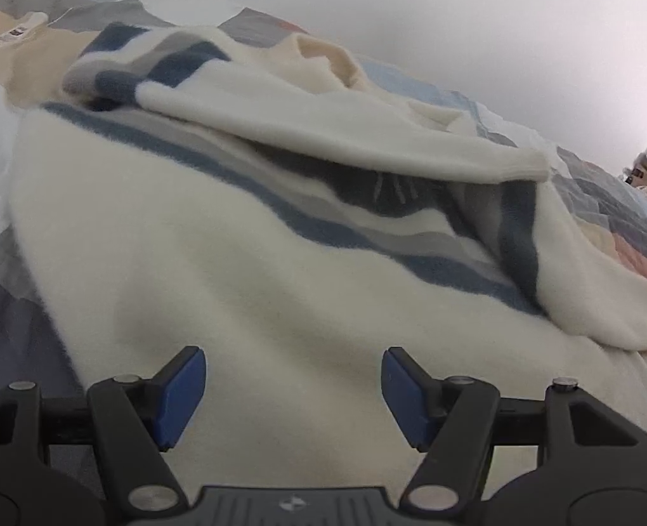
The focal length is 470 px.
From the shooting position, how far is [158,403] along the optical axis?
9.8 cm

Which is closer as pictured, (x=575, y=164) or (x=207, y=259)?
(x=207, y=259)

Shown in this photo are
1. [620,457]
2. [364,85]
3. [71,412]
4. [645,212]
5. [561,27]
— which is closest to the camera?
[620,457]

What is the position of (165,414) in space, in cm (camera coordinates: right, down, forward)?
(-3.5, 3.4, 9.9)

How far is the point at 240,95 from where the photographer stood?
1.262ft

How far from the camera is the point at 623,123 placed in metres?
1.18

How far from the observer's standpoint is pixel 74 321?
0.17 meters

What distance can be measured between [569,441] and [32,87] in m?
0.46

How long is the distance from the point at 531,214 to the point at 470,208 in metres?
0.06

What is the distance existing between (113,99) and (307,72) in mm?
232

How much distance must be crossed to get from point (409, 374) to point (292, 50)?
476 millimetres

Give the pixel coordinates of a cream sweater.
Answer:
[271, 293]

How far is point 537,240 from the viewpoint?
37.2 cm

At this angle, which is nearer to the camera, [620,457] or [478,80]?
[620,457]

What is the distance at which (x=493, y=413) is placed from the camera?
90 millimetres

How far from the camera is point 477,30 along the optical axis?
3.602ft

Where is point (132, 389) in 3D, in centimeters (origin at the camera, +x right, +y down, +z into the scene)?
(-4.3, 2.9, 9.8)

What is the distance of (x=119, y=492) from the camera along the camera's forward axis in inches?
2.38
